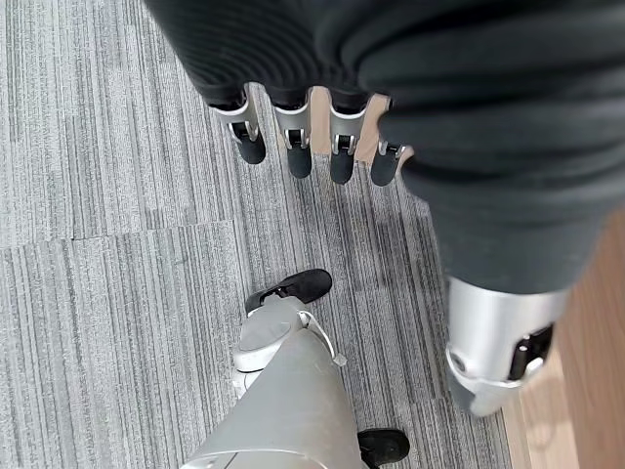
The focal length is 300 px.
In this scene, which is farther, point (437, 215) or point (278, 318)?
point (278, 318)

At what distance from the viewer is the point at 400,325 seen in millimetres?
641

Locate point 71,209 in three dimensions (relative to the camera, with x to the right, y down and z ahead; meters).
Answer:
(-0.469, -0.079, 0.583)

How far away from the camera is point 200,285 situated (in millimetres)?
597

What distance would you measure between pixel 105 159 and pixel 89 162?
0.03 meters

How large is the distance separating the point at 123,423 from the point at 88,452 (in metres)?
0.07

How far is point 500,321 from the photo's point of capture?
2.78 inches

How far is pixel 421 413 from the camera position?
0.63 meters

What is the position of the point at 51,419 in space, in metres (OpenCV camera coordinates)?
(-0.472, 0.298, 0.535)

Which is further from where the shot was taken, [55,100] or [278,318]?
[55,100]

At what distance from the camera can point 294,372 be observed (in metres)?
0.21

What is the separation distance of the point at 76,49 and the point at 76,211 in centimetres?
33.6

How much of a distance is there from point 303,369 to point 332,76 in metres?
0.19

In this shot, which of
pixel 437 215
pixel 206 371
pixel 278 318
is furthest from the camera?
pixel 206 371

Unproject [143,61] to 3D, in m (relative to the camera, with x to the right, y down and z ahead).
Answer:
(-0.361, -0.391, 0.631)

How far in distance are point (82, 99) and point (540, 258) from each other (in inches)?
31.66

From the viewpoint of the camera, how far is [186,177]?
614mm

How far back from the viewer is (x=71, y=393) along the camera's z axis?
54.3 cm

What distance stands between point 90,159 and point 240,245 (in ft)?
1.09

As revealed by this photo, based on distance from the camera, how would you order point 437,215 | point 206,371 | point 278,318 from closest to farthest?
point 437,215 → point 278,318 → point 206,371

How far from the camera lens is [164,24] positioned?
7.1 cm

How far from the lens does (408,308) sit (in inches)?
25.50

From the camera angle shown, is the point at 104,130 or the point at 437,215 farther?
the point at 104,130
